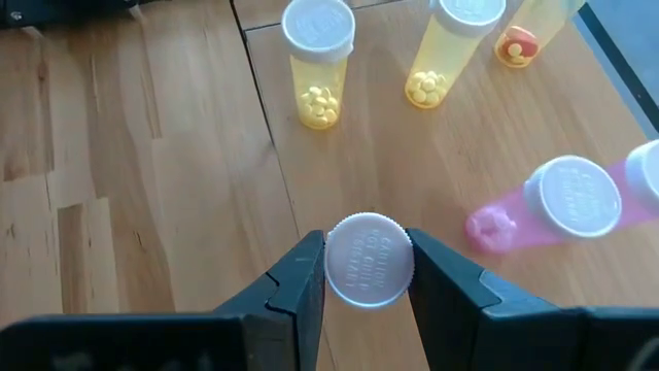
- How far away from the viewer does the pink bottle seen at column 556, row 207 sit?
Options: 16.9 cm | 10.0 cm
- 10.0 cm
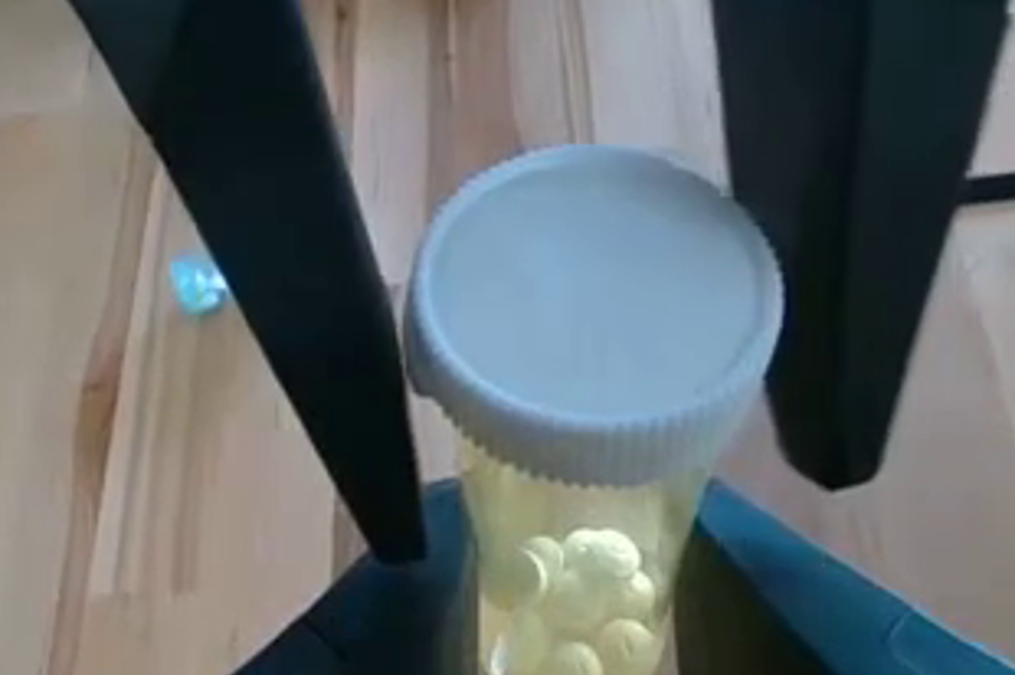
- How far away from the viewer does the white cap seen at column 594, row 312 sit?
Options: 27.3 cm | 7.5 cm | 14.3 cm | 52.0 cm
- 7.5 cm
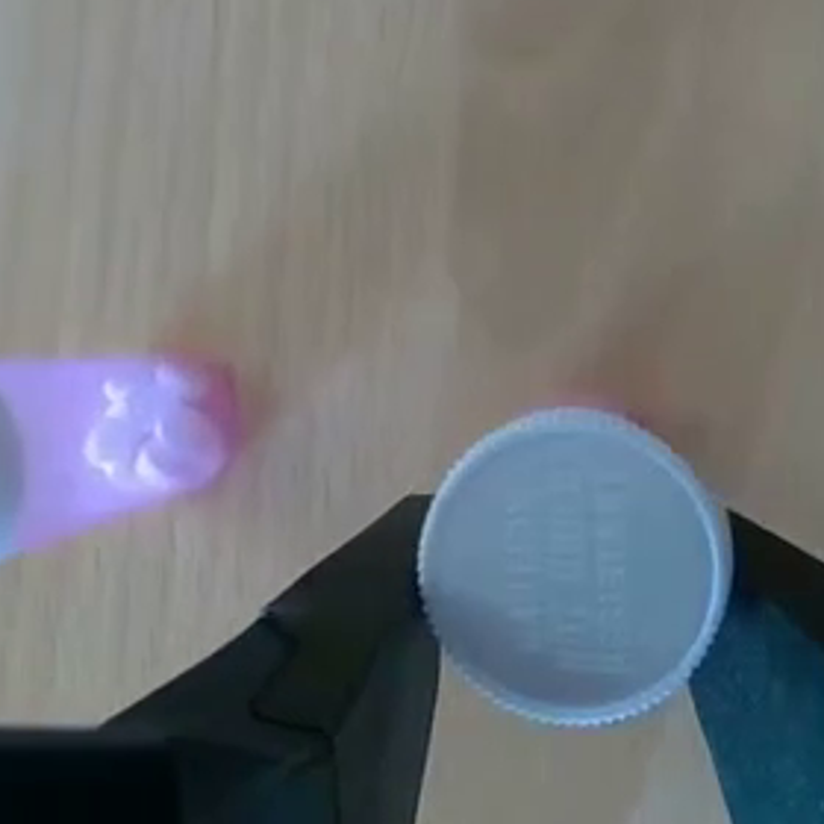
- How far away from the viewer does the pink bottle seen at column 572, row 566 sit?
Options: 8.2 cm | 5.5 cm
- 8.2 cm
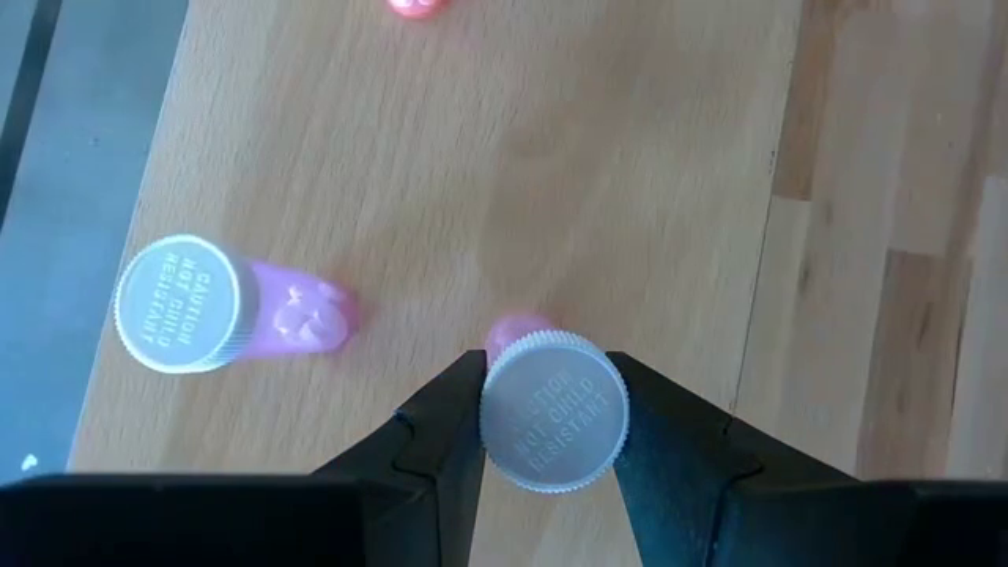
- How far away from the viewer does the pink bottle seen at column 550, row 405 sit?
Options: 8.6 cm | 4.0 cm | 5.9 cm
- 8.6 cm
